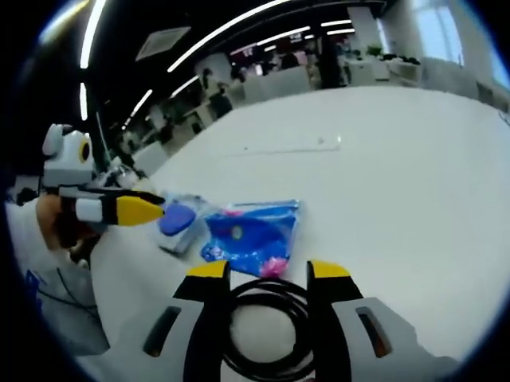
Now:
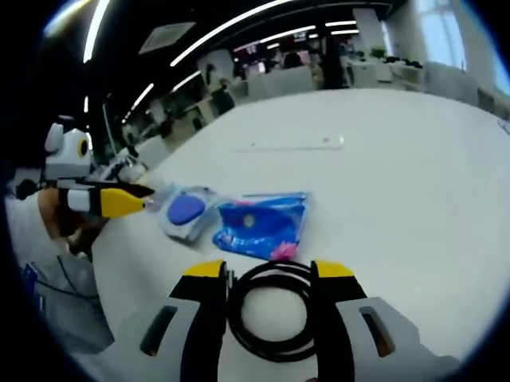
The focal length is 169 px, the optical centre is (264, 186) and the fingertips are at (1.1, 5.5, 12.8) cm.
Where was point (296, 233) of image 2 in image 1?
[286, 247]
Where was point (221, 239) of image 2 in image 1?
[209, 253]
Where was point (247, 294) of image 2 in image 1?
[235, 311]
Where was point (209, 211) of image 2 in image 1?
[198, 221]
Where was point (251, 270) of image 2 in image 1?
[239, 287]
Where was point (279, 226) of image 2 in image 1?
[267, 239]
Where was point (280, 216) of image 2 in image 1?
[269, 228]
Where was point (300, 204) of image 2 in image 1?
[291, 214]
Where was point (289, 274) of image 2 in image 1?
[277, 294]
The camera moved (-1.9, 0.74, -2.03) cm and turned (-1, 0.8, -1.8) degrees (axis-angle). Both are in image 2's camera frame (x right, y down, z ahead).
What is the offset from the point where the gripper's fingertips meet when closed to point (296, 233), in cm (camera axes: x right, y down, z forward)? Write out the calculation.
Same point in image 1: (286, 247)
Lens distortion: small
With the camera's turn undone = (286, 247) rotated by (1, -0.8, 1.8) degrees = (282, 244)
Shift in x = 282 - 296 = -14 px
Pixels from centre = 282 - 264 = 18 px
Depth = (focal length × move right - pixels from centre × move ahead) / shift = (169 × (-1.9) - 18 × (-2.03)) / (-14) = (-321.1 - (-36.54)) / (-14) = -284.56 / (-14) = 20.3 cm
Right of the camera ≈ 3.9 cm
Down from the camera ≈ 5.9 cm
Offset = (right, down, depth) - fingertips = (3.9, 5.9, 20.3) - (1.1, 5.5, 12.8) = (2.8, 0.4, 7.5) cm
Would the fingertips close on that exact spot? no
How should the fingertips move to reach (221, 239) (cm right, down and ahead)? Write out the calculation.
Same point in image 1: (209, 253)
Lens distortion: too large to triangulate
Estimated depth ≈ 23.2 cm
Right of the camera ≈ -6.3 cm
Down from the camera ≈ 7.9 cm
Offset = (right, down, depth) - fingertips = (-6.3, 7.9, 23.2) - (1.1, 5.5, 12.8) = (-7.4, 2.4, 10.4) cm
Would the fingertips close on that exact spot? no
